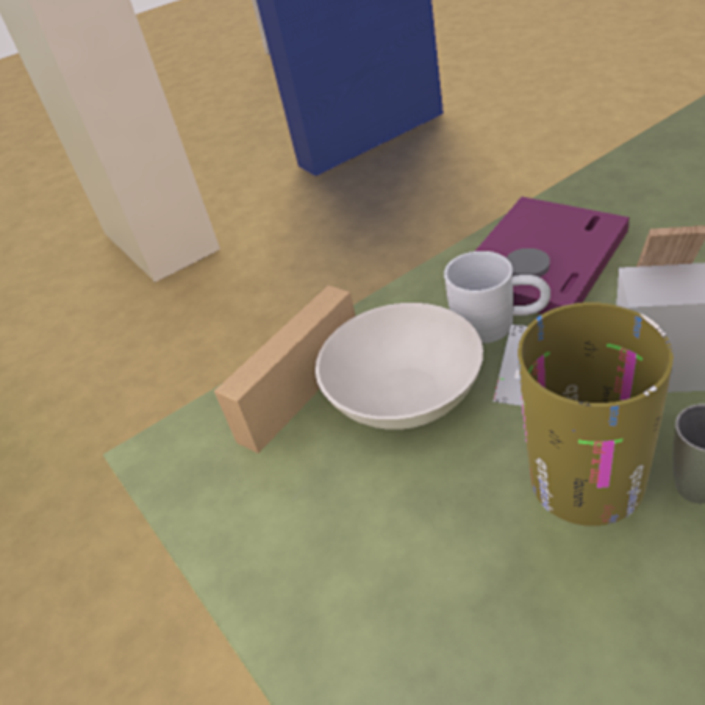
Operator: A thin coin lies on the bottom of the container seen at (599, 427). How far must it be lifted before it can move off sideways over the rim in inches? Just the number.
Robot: 6.1
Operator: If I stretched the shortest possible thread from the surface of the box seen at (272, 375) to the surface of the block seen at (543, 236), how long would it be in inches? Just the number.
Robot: 5.4
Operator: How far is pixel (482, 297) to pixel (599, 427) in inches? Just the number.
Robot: 10.5
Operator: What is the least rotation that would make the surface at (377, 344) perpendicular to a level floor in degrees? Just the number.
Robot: 41
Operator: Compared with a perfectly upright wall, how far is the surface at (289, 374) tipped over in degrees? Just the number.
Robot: 0
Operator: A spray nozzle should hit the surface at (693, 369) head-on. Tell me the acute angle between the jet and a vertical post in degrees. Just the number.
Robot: 90
